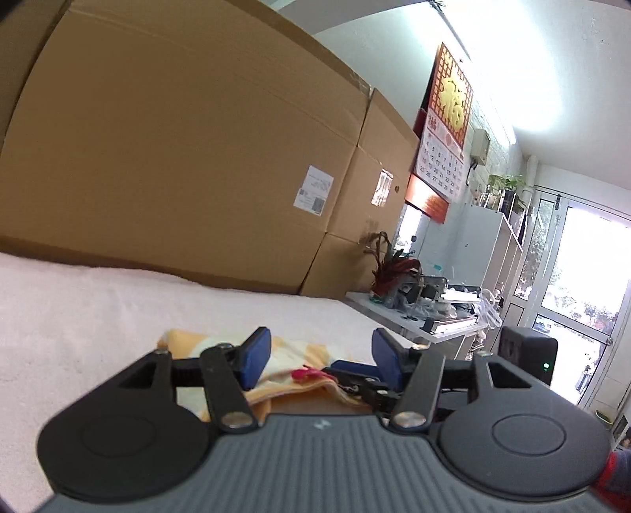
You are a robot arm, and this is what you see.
farther from lens, the spot at <447, 253> or the spot at <168, 287>: spot at <447, 253>
camera depth of the spot at <115, 396> (centimeters): 5.7
the spot at <525, 319> distance to camera (centimeters): 188.3
the spot at <177, 254> camera depth (centimeters): 46.0
farther object (the spot at <484, 324> | the spot at <519, 111>): spot at <519, 111>
straight-line distance the spot at <447, 253> to the spot at <168, 287> (centimeters): 118.1
line length the spot at <484, 324> to the spot at <177, 254> (centimeters): 110.2
